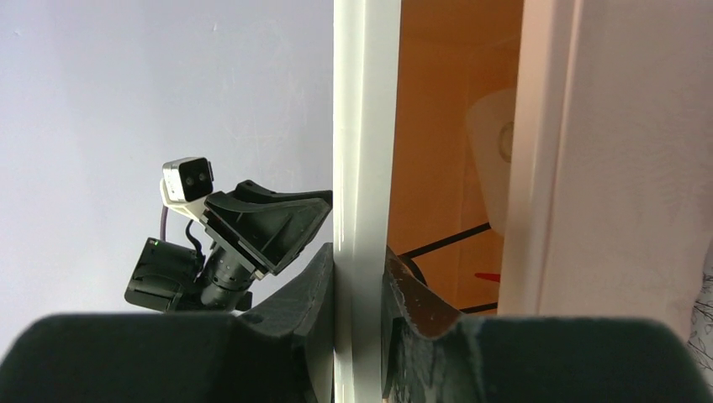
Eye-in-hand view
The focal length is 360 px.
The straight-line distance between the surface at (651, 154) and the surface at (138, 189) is 77 centimetres.
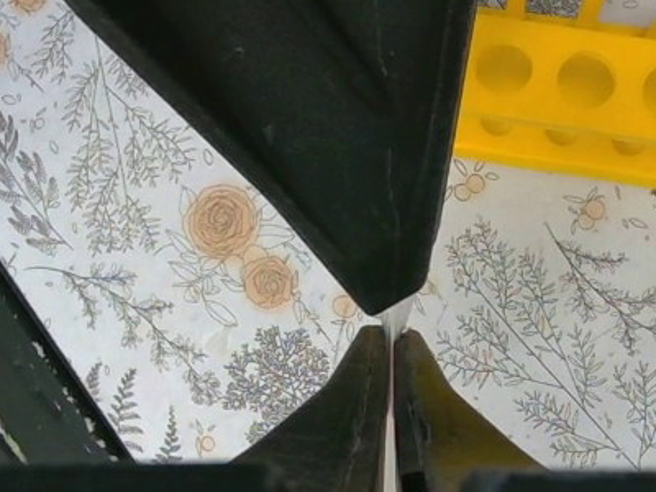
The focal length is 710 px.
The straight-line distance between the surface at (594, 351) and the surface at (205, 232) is 21 centimetres.
